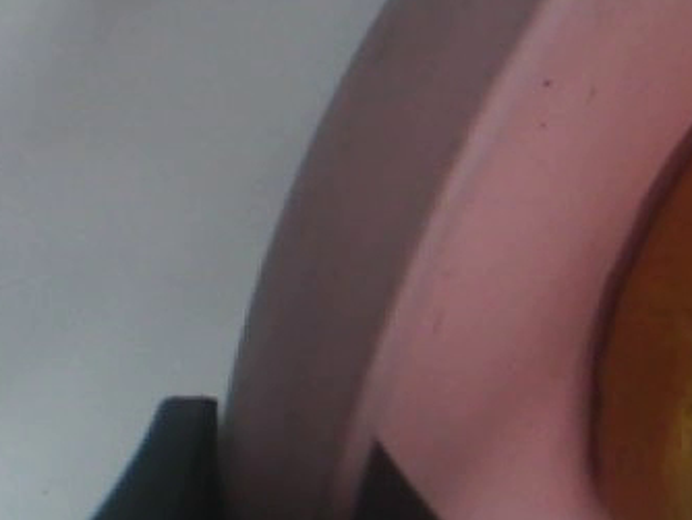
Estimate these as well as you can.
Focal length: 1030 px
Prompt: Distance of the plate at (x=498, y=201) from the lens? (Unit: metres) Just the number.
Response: 0.129

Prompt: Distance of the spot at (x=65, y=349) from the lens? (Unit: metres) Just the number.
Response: 0.251

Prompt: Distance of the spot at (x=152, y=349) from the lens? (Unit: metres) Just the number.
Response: 0.274

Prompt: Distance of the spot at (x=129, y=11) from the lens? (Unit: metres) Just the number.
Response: 0.234

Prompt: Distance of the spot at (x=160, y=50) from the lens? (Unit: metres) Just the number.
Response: 0.244

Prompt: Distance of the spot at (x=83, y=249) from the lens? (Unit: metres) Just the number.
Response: 0.246

